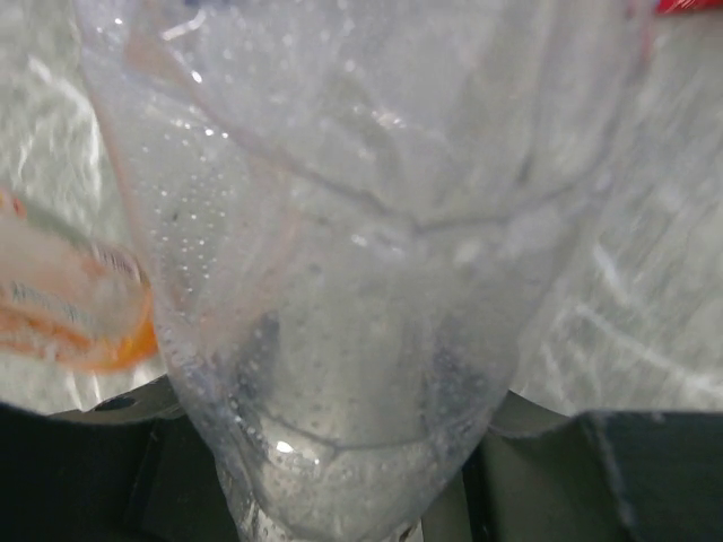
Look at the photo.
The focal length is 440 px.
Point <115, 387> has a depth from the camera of 0.24 m.
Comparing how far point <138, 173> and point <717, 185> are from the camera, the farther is point <138, 173>.
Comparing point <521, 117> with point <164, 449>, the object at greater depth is point <521, 117>.
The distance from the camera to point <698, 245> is 0.23 m.
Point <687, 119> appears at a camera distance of 0.26 m.
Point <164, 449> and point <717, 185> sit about 0.29 m from each other.
